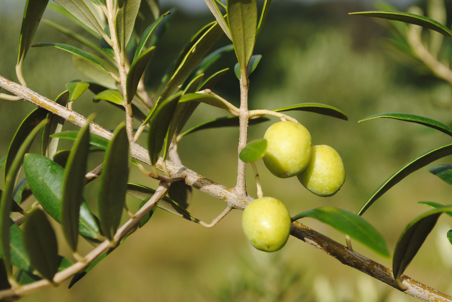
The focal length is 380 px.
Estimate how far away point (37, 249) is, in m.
0.130
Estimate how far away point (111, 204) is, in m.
0.139
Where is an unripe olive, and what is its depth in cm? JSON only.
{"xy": [287, 148], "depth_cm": 16.4}
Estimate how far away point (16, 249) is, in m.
0.143
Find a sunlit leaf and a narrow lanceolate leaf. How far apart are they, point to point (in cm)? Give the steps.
Sunlit leaf: at (113, 181), depth ≈ 13.6 cm
Narrow lanceolate leaf: at (74, 186), depth ≈ 12.9 cm
Offset across the image ≈ 1.1 cm
Depth offset = 13.6 − 12.9 = 0.7 cm
Straight-line distance = √(offset across the image² + depth offset²) = √(1.1² + 0.7²) = 1.3 cm
